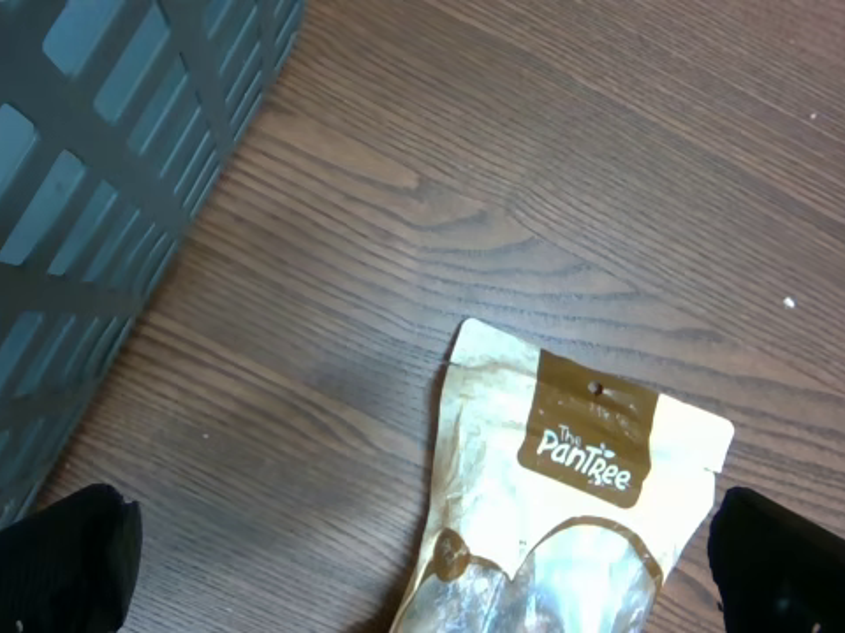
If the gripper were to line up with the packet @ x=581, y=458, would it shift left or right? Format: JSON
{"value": "right"}
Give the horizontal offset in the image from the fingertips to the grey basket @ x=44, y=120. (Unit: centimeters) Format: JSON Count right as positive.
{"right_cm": -7.1}
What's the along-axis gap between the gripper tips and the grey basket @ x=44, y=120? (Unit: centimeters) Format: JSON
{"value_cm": 4.8}
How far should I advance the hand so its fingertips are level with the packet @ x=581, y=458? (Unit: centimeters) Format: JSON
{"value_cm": 14.8}
